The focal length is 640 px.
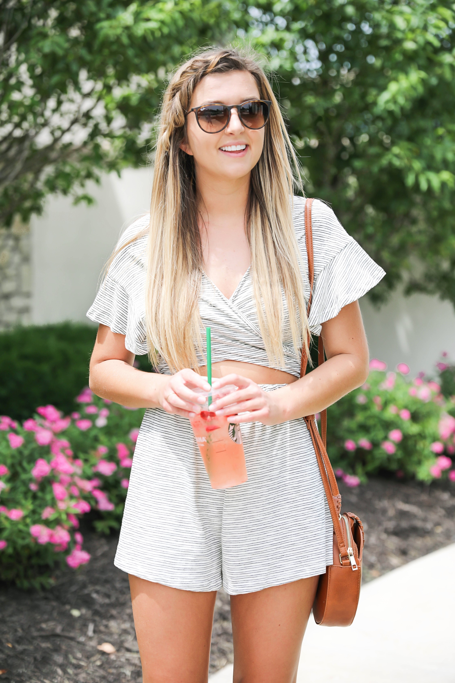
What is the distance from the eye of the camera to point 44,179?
4.46m

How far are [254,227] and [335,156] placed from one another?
419 centimetres

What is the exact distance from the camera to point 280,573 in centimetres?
142

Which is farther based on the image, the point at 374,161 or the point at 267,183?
the point at 374,161

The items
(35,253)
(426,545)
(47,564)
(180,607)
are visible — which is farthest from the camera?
(35,253)

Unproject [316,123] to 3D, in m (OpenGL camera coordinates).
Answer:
(0.72, 1.76, -5.20)

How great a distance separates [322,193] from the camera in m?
5.14

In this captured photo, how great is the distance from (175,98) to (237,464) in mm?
875

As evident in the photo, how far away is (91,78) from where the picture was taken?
3.78 meters

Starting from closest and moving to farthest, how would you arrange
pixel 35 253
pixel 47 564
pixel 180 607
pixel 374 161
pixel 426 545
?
pixel 180 607 → pixel 47 564 → pixel 426 545 → pixel 374 161 → pixel 35 253

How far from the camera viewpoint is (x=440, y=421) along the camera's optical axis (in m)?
4.91

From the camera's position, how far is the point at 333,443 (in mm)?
4898

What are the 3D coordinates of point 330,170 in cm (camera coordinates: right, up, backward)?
(87, 143, -541)

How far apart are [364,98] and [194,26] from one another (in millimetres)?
1617

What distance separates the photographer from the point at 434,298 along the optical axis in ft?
22.1

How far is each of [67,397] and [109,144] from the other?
2.26 metres

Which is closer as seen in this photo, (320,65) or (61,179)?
(61,179)

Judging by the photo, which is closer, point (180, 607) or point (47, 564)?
point (180, 607)

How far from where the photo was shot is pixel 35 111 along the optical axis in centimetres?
380

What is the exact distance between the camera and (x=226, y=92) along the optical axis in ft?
4.85

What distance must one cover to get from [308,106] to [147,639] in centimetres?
431

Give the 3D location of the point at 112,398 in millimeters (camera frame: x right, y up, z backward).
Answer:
(-276, -137, -1548)

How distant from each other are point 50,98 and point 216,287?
10.4 feet
